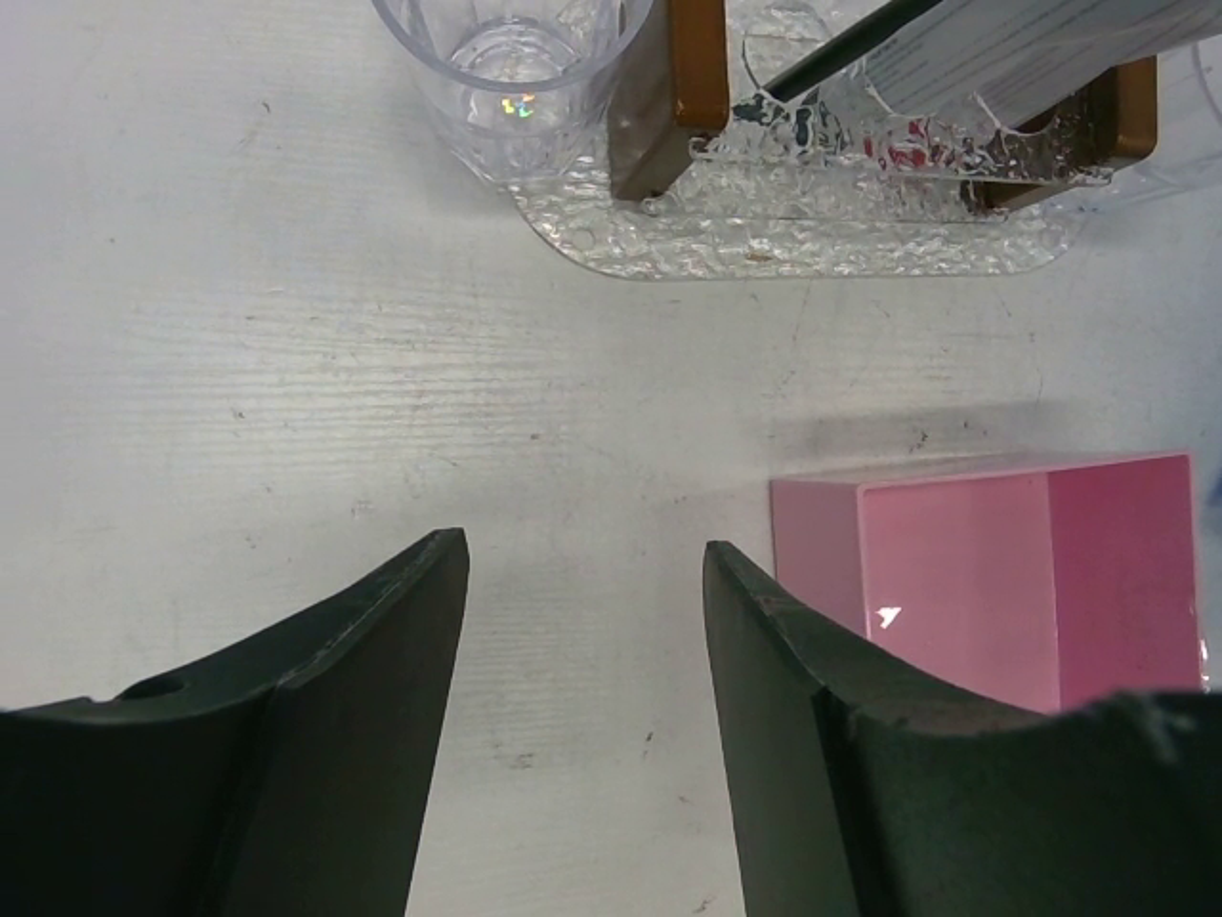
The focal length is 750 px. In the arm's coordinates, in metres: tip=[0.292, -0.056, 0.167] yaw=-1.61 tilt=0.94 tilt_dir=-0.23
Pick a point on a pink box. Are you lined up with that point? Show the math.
Pink box: at (1032, 574)
Going straight down, the gripper lands at: (501, 521)
Offset right in the image ≈ 0.251 m
Offset up in the image ≈ -0.027 m
Image right, in the arm's axes = (cos(yaw), sin(yaw)) = (cos(-1.61), sin(-1.61)) = (-0.039, -0.999)
Image up, in the arm's axes = (-sin(yaw), cos(yaw)) = (0.999, -0.039)
Move = offset right × image right + offset up × image up = 0.251 × (-0.039, -0.999) + (-0.027) × (0.999, -0.039) = (-0.037, -0.250) m
Goal = tip + move = (0.292, -0.056) + (-0.037, -0.250) = (0.255, -0.306) m
Length of the move = √((-0.037)² + (-0.250)²) = 0.253 m
Lined up (within 0.02 m)? 0.253 ≥ 0.02, so no
